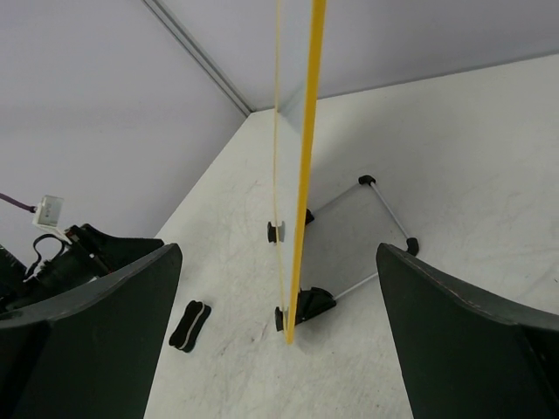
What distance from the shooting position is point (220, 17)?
725 millimetres

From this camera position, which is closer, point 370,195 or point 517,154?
point 517,154

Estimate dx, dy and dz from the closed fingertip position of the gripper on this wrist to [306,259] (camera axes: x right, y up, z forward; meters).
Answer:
(0.035, -0.043, 0.302)

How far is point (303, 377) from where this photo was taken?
1.139 ft

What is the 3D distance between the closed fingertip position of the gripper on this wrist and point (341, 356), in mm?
231

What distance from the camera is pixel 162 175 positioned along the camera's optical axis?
87.9 cm

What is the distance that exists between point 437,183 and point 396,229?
0.233ft

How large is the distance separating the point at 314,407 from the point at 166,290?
0.254 m

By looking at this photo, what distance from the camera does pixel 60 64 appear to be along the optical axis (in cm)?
72.1

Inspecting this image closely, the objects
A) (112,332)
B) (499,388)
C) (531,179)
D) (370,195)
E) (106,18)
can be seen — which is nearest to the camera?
(499,388)

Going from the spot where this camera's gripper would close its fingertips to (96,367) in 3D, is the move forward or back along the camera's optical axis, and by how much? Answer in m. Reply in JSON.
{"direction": "back", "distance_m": 0.066}

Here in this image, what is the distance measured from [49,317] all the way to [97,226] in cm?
83.1

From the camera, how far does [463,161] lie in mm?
387

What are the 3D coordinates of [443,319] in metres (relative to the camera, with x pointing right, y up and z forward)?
(0.043, -0.028, 0.090)

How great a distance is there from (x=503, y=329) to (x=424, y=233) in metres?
0.316

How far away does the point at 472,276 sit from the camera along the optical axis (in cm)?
30.4

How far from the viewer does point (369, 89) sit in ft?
2.156

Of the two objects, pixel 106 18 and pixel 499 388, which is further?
pixel 106 18

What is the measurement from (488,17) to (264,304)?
47.3 cm

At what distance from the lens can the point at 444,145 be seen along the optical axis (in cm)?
42.2

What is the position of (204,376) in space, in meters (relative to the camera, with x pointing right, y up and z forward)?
(-0.097, -0.209, 0.435)

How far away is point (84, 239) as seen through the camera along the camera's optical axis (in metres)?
0.477

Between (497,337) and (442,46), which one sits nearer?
(497,337)

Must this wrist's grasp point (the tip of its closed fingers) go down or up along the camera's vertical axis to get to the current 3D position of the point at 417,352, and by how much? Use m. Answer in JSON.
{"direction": "down", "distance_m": 0.026}

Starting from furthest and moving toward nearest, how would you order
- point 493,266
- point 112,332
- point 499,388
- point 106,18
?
point 106,18, point 493,266, point 112,332, point 499,388

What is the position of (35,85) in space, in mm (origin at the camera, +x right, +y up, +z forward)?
(-509, 266, 700)

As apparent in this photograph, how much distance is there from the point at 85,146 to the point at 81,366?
0.820 m
